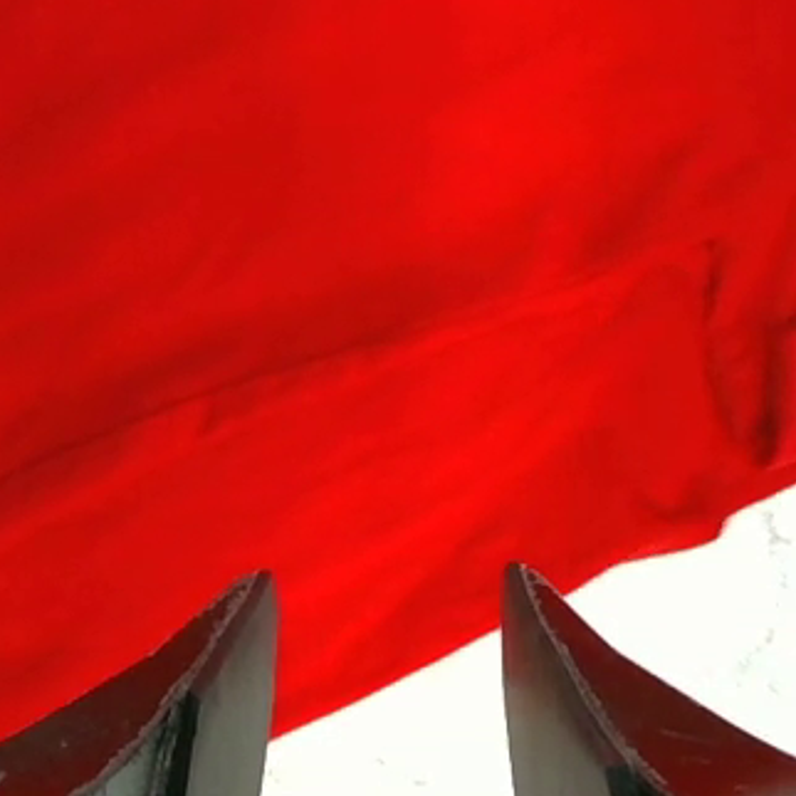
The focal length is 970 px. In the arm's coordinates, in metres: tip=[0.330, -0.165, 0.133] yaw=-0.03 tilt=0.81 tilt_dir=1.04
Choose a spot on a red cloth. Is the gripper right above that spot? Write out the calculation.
Red cloth: pixel (92, 248)
Going straight down, the gripper lands at: (183, 469)
Offset right in the picture ≈ -0.021 m
Offset up in the picture ≈ 0.056 m
Picture right, in the arm's axes = (cos(yaw), sin(yaw)) = (cos(-0.03), sin(-0.03)) = (1.000, -0.030)
Picture up, in the arm's axes = (-sin(yaw), cos(yaw)) = (0.030, 1.000)
Move = offset right * picture right + offset up * picture up = -0.021 * (1.000, -0.030) + 0.056 * (0.030, 1.000) = (-0.019, 0.057) m
Goal = tip + move = (0.330, -0.165) + (-0.019, 0.057) = (0.311, -0.108) m
Length of the move = sqrt((-0.019)^2 + 0.057^2) = 0.060 m
Lined up (within 0.02 m)? 0.060 >= 0.02, so no
